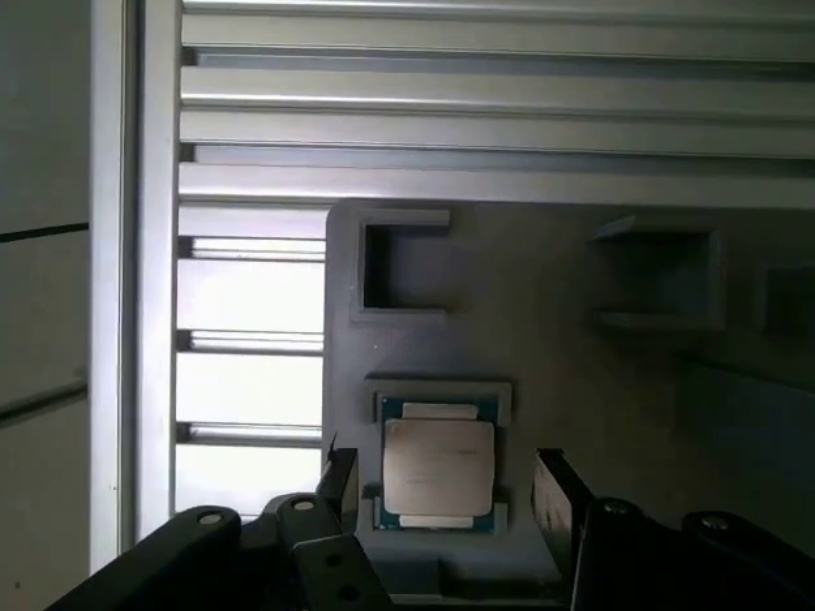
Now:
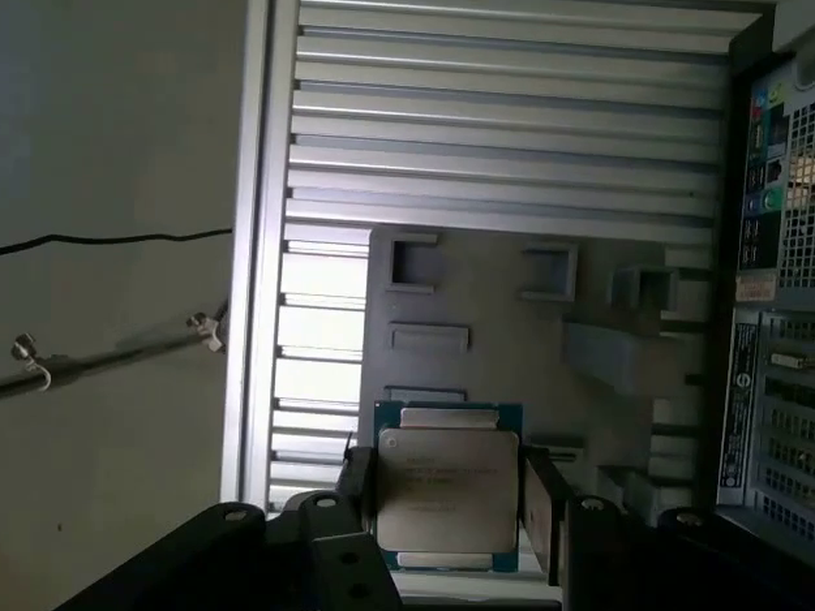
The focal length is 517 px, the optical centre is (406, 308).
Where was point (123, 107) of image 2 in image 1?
[71, 100]
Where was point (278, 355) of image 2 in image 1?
[179, 436]
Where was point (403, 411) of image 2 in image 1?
moved
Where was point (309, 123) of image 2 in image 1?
[214, 29]
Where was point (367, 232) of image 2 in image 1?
[322, 216]
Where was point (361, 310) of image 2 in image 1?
[319, 354]
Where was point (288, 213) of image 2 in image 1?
[184, 189]
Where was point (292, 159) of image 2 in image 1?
[187, 95]
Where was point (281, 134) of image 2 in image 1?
[164, 52]
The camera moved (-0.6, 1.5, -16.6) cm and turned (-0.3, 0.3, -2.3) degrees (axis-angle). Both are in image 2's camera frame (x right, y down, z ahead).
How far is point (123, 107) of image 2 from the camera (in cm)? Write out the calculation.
Match in image 1: (71, 100)
Lens distortion: small
Without the rotation = (71, 100) rotated by (0.3, -0.3, 2.3) degrees = (75, 83)
Parallax in x = 75 − 123 = -48 px
Pixels from centre = 75 − 406 = -331 px
Depth = (focal length × move right − pixels from centre × move ahead) / parallax = (517 × (-0.6) − (-331) × (-16.6)) / (-48) = (-310.2 − 5494.6) / (-48) = -5804.8 / (-48) = 120.9 cm
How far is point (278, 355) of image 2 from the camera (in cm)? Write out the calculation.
Match in image 1: (179, 436)
Lens distortion: small
Without the rotation = (179, 436) rotated by (0.3, -0.3, 2.3) degrees = (171, 424)
Parallax in x = 171 − 278 = -107 px
Pixels from centre = 171 − 406 = -235 px
Depth = (focal length × move right − pixels from centre × move ahead) / parallax = (517 × (-0.6) − (-235) × (-16.6)) / (-107) = (-310.2 − 3901) / (-107) = -4211.2 / (-107) = 39.4 cm
